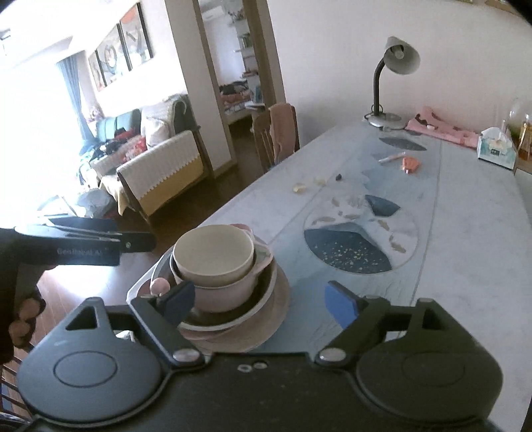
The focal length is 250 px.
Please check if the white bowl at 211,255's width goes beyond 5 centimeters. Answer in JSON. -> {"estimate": true}
